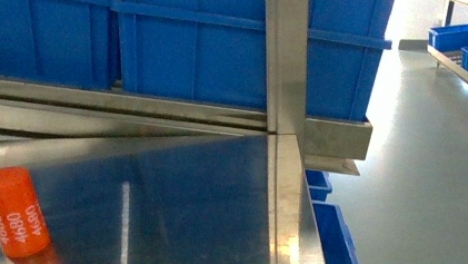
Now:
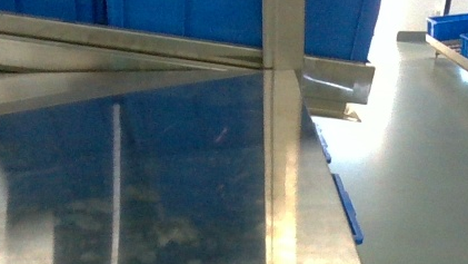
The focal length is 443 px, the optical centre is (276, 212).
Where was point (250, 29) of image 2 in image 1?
[255, 94]
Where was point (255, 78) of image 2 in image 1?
[259, 141]
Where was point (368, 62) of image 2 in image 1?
[366, 121]
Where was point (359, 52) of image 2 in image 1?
[357, 113]
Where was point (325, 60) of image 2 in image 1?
[325, 121]
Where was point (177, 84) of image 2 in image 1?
[188, 153]
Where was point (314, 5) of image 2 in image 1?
[315, 71]
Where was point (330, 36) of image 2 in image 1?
[330, 98]
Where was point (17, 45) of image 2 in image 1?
[39, 113]
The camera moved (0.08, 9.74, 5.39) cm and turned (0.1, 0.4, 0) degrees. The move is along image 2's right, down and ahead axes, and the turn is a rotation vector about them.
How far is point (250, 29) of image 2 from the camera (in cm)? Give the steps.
Same point in image 1: (255, 94)
Lens distortion: small
Without the rotation = (255, 94) rotated by (-0.1, -0.4, 0) degrees = (252, 95)
Parallax in y = 95 - 29 = 66 px
Pixels from centre = 95 - 212 = -117 px
Depth = (focal length * move down - pixels from centre * move ahead) / parallax = (443 * 9.74 - (-117) * 5.39) / 66 = (4314.82 - (-630.63)) / 66 = 4945.45 / 66 = 74.9 cm
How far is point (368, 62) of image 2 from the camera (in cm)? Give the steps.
Same point in image 1: (366, 121)
Lens distortion: small
Without the rotation = (366, 121) rotated by (-0.1, -0.4, 0) degrees = (363, 122)
Parallax in y = 122 - 62 = 60 px
Pixels from centre = 122 - 212 = -90 px
Depth = (focal length * move down - pixels from centre * move ahead) / parallax = (443 * 9.74 - (-90) * 5.39) / 60 = (4314.82 - (-485.1)) / 60 = 4799.92 / 60 = 80.0 cm
